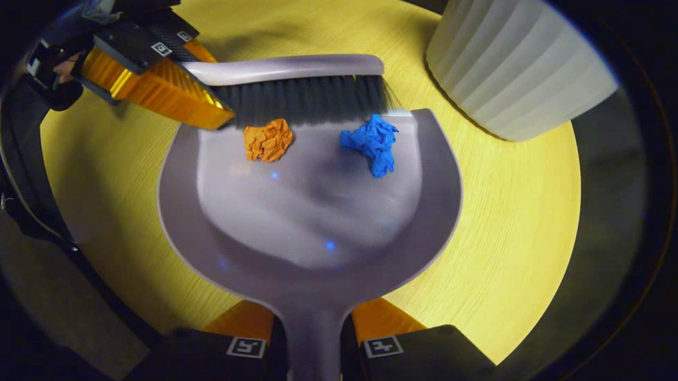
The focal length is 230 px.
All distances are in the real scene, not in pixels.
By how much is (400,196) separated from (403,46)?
0.264 m

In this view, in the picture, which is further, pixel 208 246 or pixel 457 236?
pixel 457 236

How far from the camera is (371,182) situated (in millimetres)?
178

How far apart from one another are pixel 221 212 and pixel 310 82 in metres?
0.139

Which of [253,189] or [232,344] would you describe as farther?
[253,189]

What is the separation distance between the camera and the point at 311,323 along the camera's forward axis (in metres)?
0.092

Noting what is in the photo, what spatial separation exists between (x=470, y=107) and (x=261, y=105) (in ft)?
0.723

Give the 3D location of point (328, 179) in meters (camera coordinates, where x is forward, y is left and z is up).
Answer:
(0.175, 0.008, 0.010)

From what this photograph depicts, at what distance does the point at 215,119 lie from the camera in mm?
147

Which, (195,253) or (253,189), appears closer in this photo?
(195,253)

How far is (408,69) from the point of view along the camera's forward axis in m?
0.241

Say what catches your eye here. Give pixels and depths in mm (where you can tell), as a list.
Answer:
- yellow tabletop (511, 209)
- lilac dustpan (310, 209): 168 mm
- orange paper ball (268, 139): 165 mm
- blue paper ball (375, 140): 171 mm

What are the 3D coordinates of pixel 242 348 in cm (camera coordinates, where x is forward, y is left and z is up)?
(5.7, 3.3, -6.9)

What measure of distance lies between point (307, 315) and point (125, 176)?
0.834ft

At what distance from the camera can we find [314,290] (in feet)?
0.407

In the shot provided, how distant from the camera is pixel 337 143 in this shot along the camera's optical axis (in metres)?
0.182

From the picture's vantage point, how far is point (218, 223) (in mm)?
152

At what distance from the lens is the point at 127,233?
0.155 meters
